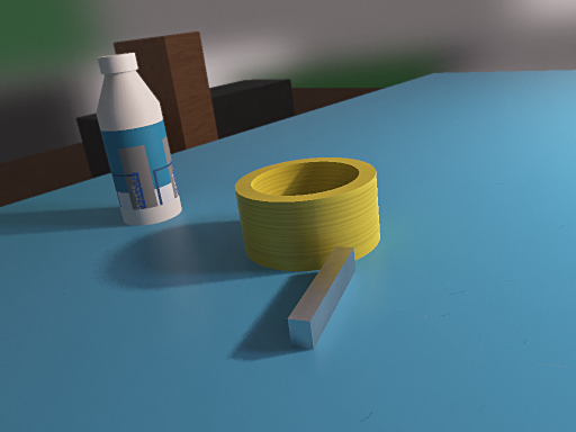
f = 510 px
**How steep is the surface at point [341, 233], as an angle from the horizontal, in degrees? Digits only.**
90

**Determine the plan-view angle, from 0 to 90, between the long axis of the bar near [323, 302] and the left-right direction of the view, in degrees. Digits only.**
68

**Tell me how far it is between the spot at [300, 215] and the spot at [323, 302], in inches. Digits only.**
2.7

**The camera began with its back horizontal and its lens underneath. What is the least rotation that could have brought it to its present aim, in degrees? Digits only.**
69

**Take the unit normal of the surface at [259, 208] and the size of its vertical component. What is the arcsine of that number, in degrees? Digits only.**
0

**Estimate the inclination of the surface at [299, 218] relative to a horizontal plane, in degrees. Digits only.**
90

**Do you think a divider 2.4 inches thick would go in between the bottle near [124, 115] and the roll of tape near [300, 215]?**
Yes

